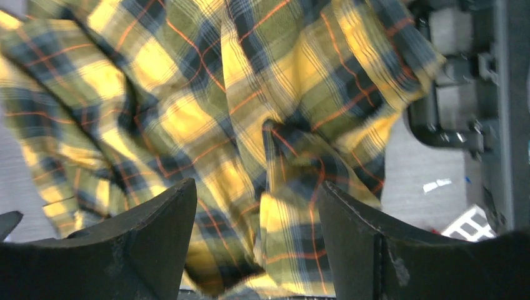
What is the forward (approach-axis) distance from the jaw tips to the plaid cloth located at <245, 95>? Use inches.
6.1
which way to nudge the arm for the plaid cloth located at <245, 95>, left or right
left
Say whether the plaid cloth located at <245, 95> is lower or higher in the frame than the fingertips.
higher
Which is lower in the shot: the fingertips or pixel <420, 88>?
the fingertips
